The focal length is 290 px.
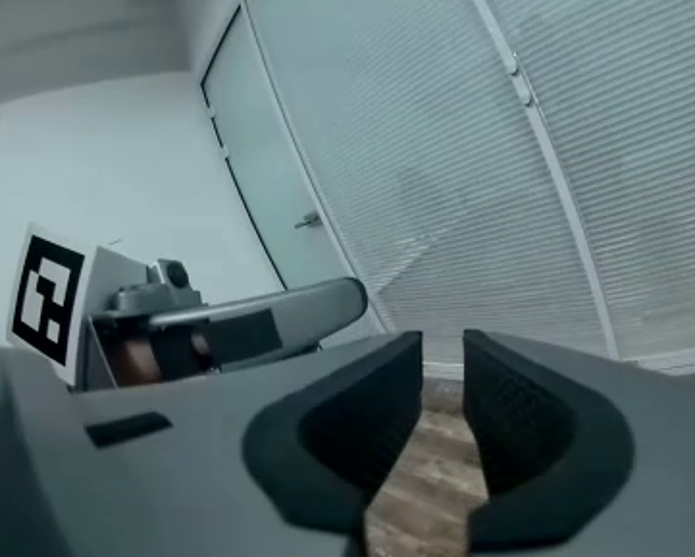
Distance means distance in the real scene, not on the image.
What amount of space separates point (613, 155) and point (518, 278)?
58.2cm

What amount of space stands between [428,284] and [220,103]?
2155 mm

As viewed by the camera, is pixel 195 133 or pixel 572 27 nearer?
pixel 572 27

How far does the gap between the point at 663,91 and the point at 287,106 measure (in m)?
1.73

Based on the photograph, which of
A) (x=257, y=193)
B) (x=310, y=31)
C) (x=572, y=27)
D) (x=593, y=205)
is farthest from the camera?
(x=257, y=193)

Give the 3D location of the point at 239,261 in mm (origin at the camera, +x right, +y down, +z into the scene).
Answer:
(-901, -120, 2525)

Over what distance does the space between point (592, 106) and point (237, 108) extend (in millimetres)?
2217

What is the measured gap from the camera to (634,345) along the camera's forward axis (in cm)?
78.1

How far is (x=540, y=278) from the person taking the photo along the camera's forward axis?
938mm

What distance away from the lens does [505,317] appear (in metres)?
1.15

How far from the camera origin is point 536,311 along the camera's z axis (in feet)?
3.37

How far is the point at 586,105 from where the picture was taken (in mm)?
541

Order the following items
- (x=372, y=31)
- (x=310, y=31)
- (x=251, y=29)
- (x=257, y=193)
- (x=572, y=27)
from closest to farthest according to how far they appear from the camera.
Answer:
(x=572, y=27)
(x=372, y=31)
(x=310, y=31)
(x=251, y=29)
(x=257, y=193)

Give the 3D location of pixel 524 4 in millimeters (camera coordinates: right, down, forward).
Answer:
(481, -797, 496)

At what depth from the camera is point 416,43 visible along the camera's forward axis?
2.646 feet

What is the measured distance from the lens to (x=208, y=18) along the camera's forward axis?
1.72 metres

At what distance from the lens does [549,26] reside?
1.594 ft

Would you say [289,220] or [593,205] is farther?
[289,220]

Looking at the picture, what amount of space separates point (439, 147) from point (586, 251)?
2.142 feet

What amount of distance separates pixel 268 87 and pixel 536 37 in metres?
1.51

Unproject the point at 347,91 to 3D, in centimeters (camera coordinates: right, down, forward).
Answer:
(-4.2, -82.1, 114.8)

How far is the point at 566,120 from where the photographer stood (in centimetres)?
60.5

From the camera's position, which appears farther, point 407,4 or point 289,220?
point 289,220
